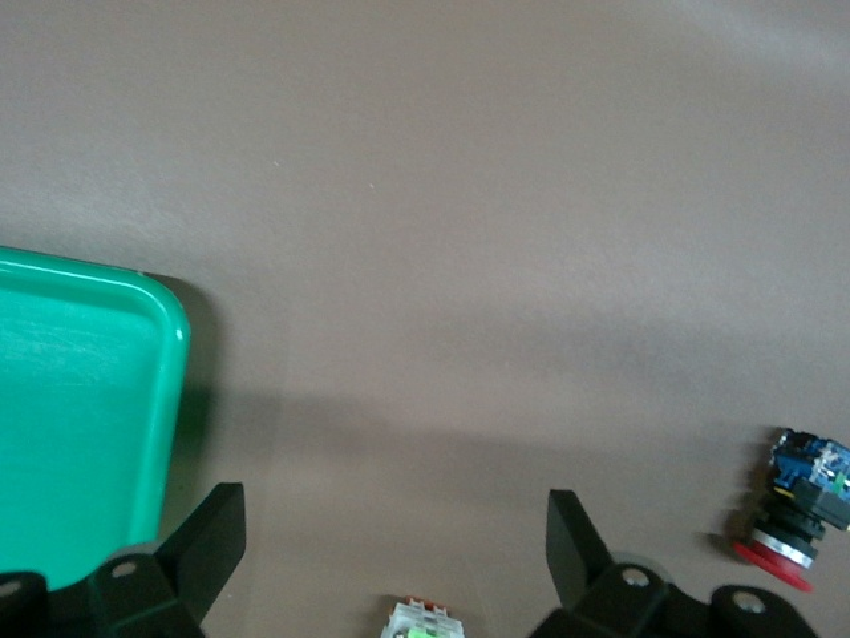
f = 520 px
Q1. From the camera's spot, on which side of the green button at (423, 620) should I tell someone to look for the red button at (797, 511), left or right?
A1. Right.

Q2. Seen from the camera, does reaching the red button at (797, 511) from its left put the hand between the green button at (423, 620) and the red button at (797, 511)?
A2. Yes.

